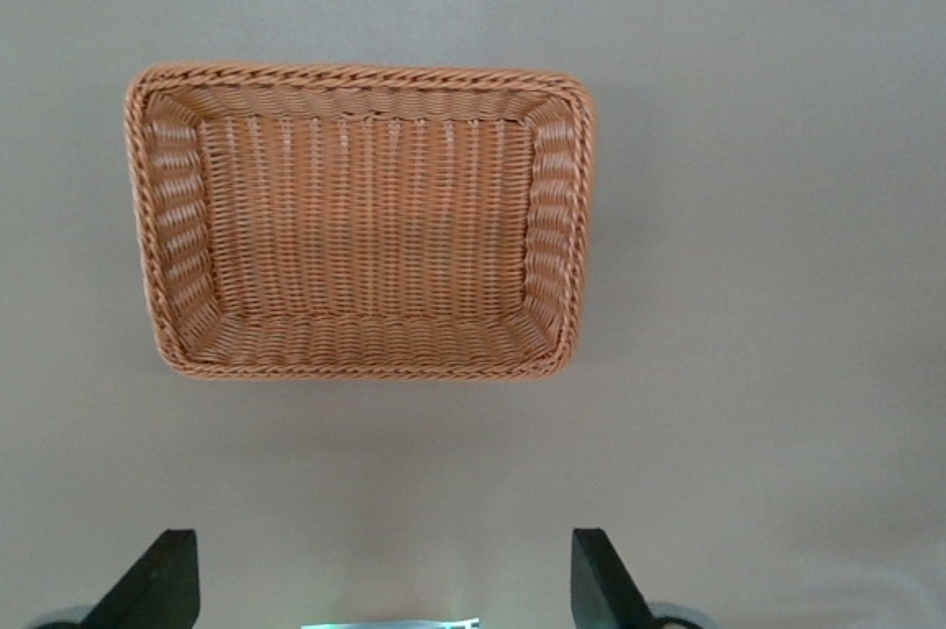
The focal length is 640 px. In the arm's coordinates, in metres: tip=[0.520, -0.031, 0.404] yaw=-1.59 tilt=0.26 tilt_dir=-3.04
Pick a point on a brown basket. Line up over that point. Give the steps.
Brown basket: at (358, 72)
Going straight down, the gripper lands at: (397, 216)
Gap right in the image: about -0.024 m
Gap up in the image: about 0.116 m
Image right, in the arm's axes = (cos(yaw), sin(yaw)) = (cos(-1.59), sin(-1.59)) = (-0.019, -1.000)
Image up, in the arm's axes = (-sin(yaw), cos(yaw)) = (1.000, -0.019)
Move = gap right * image right + gap up * image up = -0.024 * (-0.019, -1.000) + 0.116 * (1.000, -0.019) = (0.116, 0.022) m
New position = tip + move = (0.520, -0.031) + (0.116, 0.022) = (0.636, -0.009) m
Length of the move = sqrt(0.116^2 + 0.022^2) = 0.118 m
Already lined up (within 0.02 m)? 0.118 >= 0.02, so no
